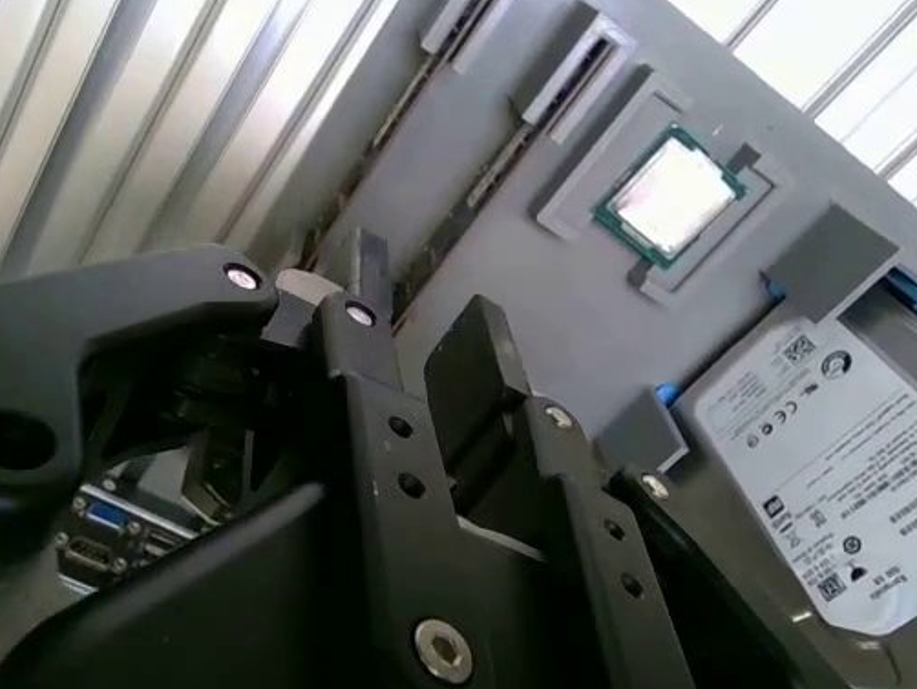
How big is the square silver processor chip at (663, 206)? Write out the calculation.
Real size ≈ 3.2 cm
Edge pixels: (637, 233), (710, 159)
Apparent size = √((710 − 637)² + (233 − 159)²) = 104 px
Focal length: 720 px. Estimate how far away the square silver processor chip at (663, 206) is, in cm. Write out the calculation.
Distance = focal length × real size / apparent size = 720 × 3.2 / 104 = 22.2 cm
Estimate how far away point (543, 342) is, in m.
0.276
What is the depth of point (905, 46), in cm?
23.0
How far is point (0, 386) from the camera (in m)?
0.066
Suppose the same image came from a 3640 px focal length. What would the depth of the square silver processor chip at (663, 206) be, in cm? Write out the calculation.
Distance = focal length × real size / apparent size = 3640 × 3.2 / 104 = 112.0 cm
